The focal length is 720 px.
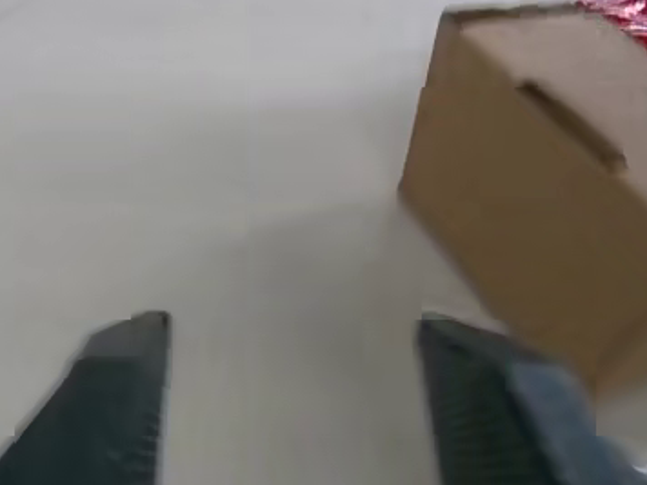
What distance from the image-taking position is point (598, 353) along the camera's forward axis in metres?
0.18

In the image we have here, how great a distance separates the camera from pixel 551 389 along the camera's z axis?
7.4cm

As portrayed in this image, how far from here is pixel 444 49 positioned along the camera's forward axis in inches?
8.20

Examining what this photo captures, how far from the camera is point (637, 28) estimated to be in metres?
0.22

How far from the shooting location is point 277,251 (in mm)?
210

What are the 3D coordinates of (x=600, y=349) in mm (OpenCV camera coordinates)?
(65, 26, 175)

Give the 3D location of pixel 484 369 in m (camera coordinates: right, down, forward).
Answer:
(0.017, 0.014, 0.078)

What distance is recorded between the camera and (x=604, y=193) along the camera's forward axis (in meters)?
0.17

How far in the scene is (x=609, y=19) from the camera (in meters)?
0.22

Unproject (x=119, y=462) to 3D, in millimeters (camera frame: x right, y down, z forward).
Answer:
(-19, 21, 64)

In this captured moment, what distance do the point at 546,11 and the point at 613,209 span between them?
0.255ft

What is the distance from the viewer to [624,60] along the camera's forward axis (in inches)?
8.04

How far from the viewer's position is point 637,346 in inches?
6.68
